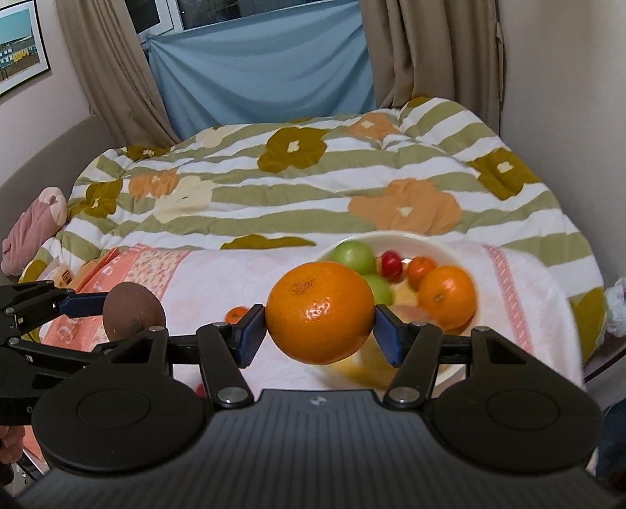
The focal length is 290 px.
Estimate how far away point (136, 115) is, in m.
1.26
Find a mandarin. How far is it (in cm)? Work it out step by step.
Location: (320, 306)
Edge pixels: (265, 313), (374, 313)
Size in the image = 374 − 265 = 109 px
Actual size ≈ 5.0 cm
Distance = focal length × actual size ÷ size in the image = 290 × 5.0 ÷ 109 = 13.3 cm
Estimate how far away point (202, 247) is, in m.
0.74
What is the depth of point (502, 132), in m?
1.13
